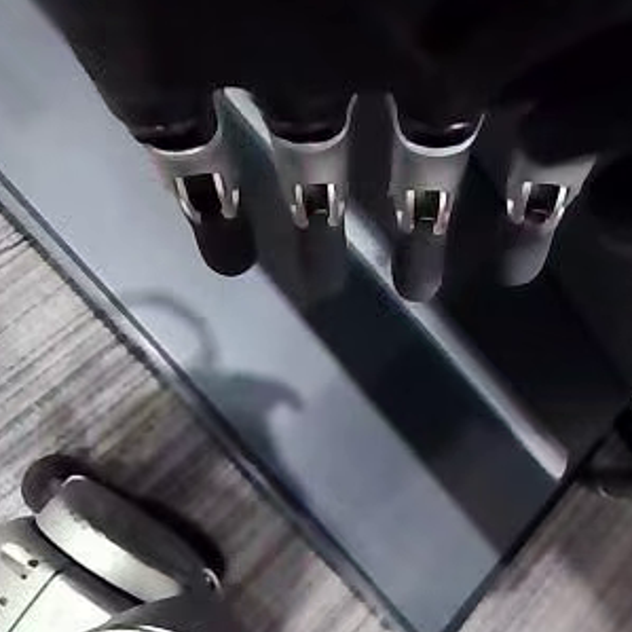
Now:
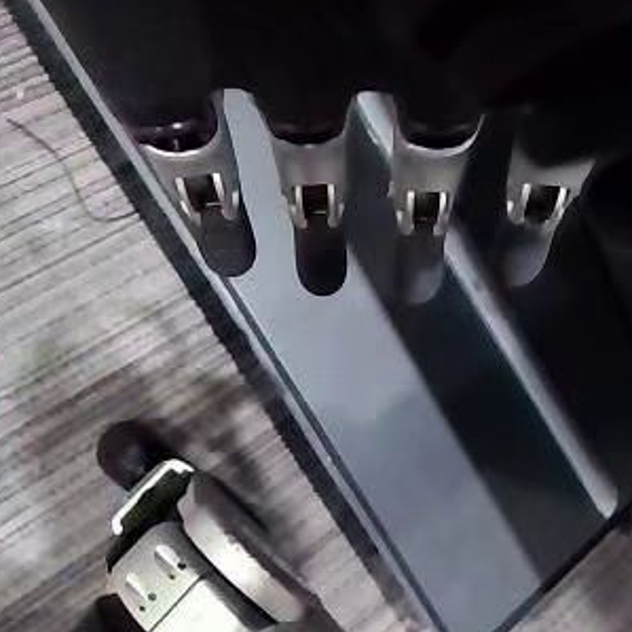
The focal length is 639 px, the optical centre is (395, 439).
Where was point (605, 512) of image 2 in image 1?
[555, 473]
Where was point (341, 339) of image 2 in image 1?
[248, 342]
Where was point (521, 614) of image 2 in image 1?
[484, 589]
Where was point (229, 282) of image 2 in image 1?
[114, 297]
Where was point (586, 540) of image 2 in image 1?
[541, 504]
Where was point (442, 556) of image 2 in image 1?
[390, 546]
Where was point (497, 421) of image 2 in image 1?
[428, 398]
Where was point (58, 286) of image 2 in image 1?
out of view
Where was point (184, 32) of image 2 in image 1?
on the gripper
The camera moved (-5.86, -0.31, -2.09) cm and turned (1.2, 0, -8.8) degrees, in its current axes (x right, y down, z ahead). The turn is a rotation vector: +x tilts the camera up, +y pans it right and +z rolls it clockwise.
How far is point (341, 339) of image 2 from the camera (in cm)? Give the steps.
In image 1: (248, 342)
Lens distortion: small
Without the rotation = (248, 342) rotated by (-1.2, 0, 8.8) degrees = (264, 334)
Shift in x = 264 − 341 = -77 px
Pixels from centre = 264 − 395 = -131 px
Depth = (focal length × move right − pixels from centre × move ahead) ÷ shift = (639 × (-5.86) − (-131) × (-2.09)) ÷ (-77) = (-3744.54 − 273.79) ÷ (-77) = -4018.33 ÷ (-77) = 52.2 cm
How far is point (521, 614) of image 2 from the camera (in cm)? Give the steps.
In image 1: (484, 589)
Lens distortion: small
Without the rotation = (484, 589) rotated by (-1.2, 0, 8.8) degrees = (459, 615)
Shift in x = 459 − 521 = -62 px
Pixels from centre = 459 − 395 = 64 px
Depth = (focal length × move right − pixels from centre × move ahead) ÷ shift = (639 × (-5.86) − 64 × (-2.09)) ÷ (-62) = (-3744.54 − (-133.76)) ÷ (-62) = -3610.78 ÷ (-62) = 58.2 cm
